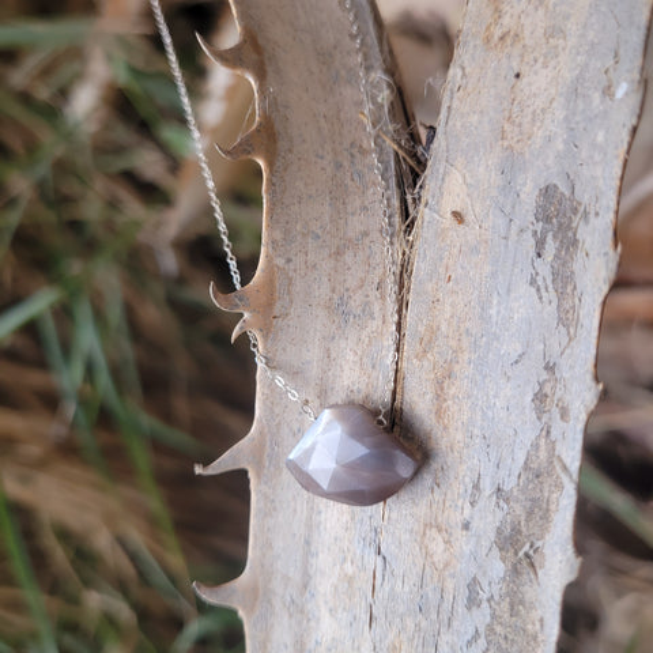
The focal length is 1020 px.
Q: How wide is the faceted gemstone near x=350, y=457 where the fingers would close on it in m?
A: It's about 0.015 meters across.
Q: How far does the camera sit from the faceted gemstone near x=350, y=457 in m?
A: Around 0.126 meters.
